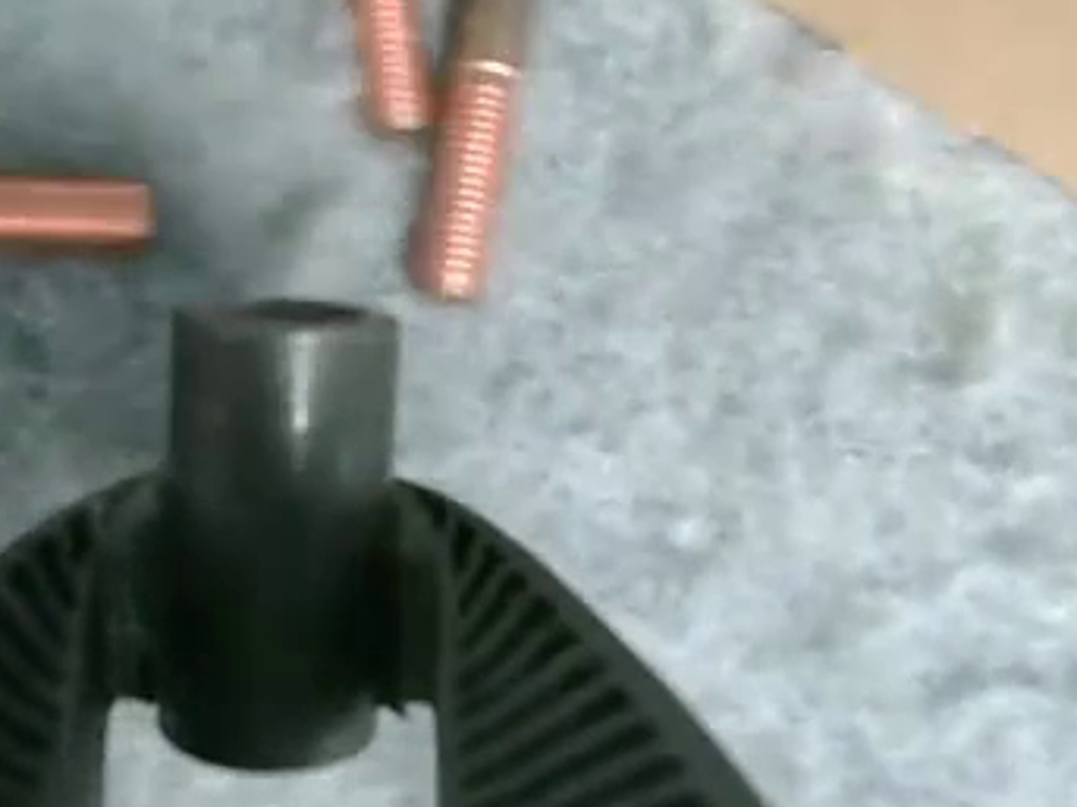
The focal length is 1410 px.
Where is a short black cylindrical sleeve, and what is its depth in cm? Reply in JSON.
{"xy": [281, 444], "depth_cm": 10.7}
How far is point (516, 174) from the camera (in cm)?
18.0
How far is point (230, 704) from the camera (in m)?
0.109
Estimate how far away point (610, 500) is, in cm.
17.0
